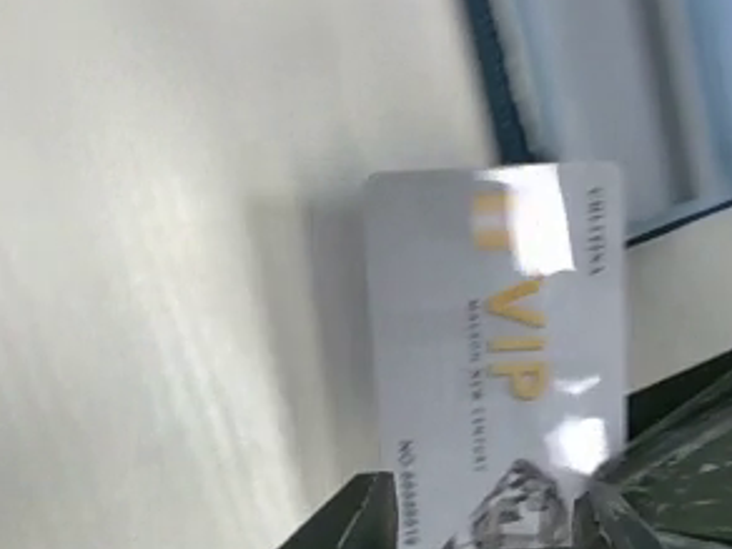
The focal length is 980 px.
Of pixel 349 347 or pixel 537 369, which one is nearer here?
pixel 537 369

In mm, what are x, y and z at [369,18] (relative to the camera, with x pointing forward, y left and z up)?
(244, -2, 61)

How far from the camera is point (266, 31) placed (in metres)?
0.23

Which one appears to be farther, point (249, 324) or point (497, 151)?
point (497, 151)

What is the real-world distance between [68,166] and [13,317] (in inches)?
1.27

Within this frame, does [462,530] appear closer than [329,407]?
Yes

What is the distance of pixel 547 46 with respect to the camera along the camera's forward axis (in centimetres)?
26.0

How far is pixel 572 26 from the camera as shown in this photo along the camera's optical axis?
10.39 inches

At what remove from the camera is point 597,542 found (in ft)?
0.39

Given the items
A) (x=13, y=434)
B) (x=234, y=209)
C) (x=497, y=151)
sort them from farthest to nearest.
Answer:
(x=497, y=151) → (x=234, y=209) → (x=13, y=434)

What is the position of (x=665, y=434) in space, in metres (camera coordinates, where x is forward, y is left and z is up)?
(0.210, -0.066, -0.035)

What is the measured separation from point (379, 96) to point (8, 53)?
3.27 inches

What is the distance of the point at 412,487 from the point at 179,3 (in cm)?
11.5

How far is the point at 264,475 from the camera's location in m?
0.23

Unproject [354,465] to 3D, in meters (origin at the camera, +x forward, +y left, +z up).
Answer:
(0.238, 0.003, -0.047)

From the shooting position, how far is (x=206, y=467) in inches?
8.63

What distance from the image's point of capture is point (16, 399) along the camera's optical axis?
0.20m

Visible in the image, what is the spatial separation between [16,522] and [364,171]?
0.362 ft

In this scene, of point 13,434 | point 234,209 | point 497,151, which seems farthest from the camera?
point 497,151

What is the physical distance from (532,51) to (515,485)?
115 mm

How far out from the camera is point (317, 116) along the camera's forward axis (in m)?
0.24

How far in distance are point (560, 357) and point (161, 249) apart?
3.48 inches

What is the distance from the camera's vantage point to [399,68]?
0.25 meters
